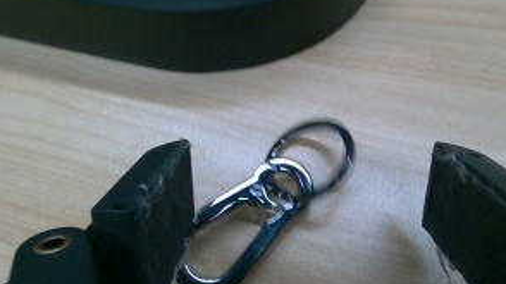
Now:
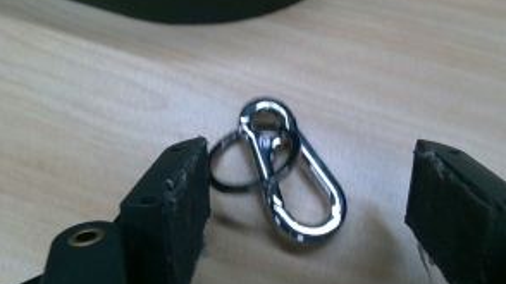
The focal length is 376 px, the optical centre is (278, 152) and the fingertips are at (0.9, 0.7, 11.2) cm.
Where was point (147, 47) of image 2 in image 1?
[180, 97]
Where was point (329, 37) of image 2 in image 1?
[360, 71]
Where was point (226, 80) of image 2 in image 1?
[261, 124]
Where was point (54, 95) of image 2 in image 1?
[94, 154]
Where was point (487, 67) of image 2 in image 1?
out of view
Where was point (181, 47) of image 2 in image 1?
[214, 94]
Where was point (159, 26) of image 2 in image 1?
[190, 76]
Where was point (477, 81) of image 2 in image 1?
out of view
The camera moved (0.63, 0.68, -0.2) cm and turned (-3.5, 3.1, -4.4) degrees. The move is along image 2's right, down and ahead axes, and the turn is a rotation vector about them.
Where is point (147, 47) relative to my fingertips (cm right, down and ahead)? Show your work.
Same point in image 1: (180, 97)
Lens distortion: small
Corrected for the turn = (180, 97) rotated by (3.5, -3.1, 4.4) degrees = (162, 64)
Disparity in y = 64 - 47 = 17 px
Pixels from centre = 64 - 152 = -88 px
Depth = (focal length * move down - pixels from centre * move ahead) / disparity = (376 * 0.68 - (-88) * (-0.2)) / 17 = (255.68 - 17.6) / 17 = 238.08 / 17 = 14.0 cm
Right of the camera = (x - centre x) * depth / focal length = (147 - 278) * 14.0 / 376 = -4.9 cm
Down from the camera = (y - centre y) * depth / focal length = (47 - 152) * 14.0 / 376 = -3.9 cm
Offset = (right, down, depth) - fingertips = (-4.9, -3.9, 14.0) - (0.9, 0.7, 11.2) = (-5.8, -4.6, 2.8) cm
Between the fingers? no
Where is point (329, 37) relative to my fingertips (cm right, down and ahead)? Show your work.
Same point in image 1: (360, 71)
Lens distortion: small
Corrected for the turn = (360, 71) rotated by (3.5, -3.1, 4.4) degrees = (347, 53)
Disparity in x = 347 - 329 = 18 px
Pixels from centre = 347 - 278 = 69 px
Depth = (focal length * move right - pixels from centre * move ahead) / disparity = (376 * 0.63 - 69 * (-0.2)) / 18 = (236.88 - (-13.8)) / 18 = 250.68 / 18 = 13.9 cm
Right of the camera = (x - centre x) * depth / focal length = (329 - 278) * 13.9 / 376 = 1.9 cm
Down from the camera = (y - centre y) * depth / focal length = (37 - 152) * 13.9 / 376 = -4.3 cm
Offset = (right, down, depth) - fingertips = (1.9, -4.3, 13.9) - (0.9, 0.7, 11.2) = (1.0, -5.0, 2.7) cm
Between the fingers? no
